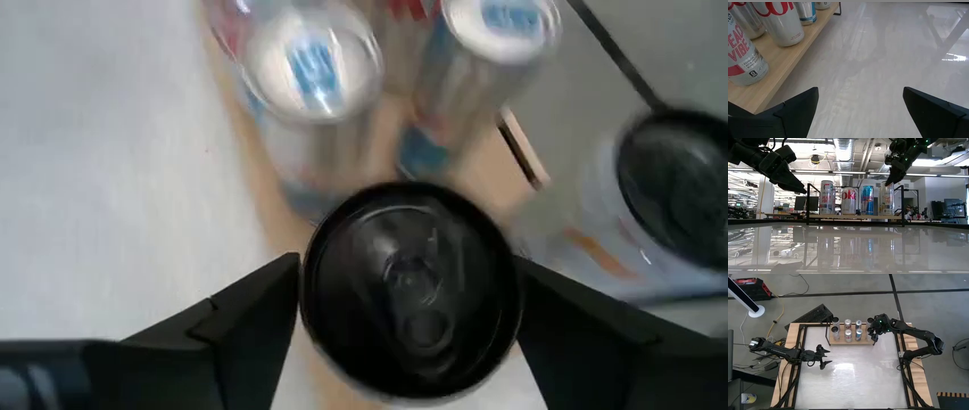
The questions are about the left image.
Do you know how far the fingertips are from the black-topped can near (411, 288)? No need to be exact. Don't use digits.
two centimetres

